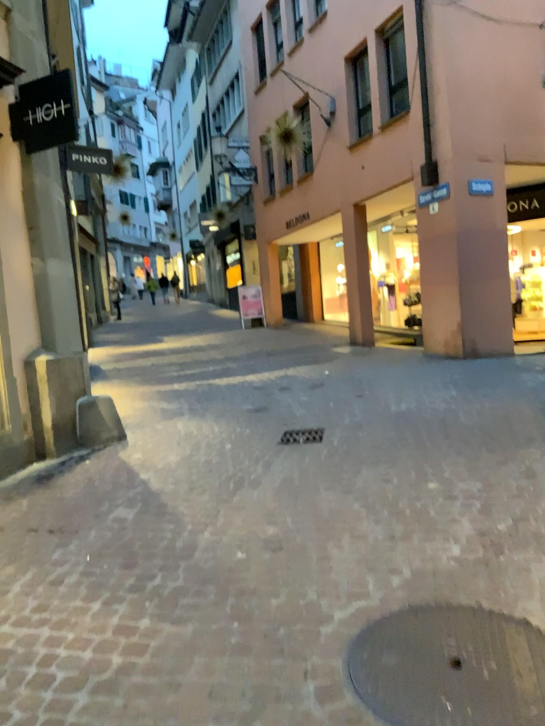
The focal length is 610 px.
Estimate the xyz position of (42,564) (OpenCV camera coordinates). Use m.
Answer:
(-1.11, 1.02, 2.95)

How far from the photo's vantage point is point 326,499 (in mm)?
3463

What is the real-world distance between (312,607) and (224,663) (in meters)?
0.45

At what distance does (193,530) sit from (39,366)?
2.36 meters

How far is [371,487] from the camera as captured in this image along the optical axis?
3592 millimetres

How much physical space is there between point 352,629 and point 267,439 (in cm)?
246

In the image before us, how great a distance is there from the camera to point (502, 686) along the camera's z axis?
5.95ft

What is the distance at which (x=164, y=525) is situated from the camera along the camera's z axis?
10.8 ft

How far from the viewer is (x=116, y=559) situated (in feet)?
9.66

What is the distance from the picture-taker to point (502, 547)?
2668mm

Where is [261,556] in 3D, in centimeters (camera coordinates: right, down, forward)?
(-5, 94, 286)

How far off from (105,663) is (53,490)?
6.75 feet

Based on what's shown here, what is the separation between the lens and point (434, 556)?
267 centimetres

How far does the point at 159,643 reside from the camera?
2.23 metres

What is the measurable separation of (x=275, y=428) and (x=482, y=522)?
2196 millimetres

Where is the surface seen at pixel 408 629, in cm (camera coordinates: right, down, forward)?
(49, 97, 215)

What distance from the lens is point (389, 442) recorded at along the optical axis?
439cm
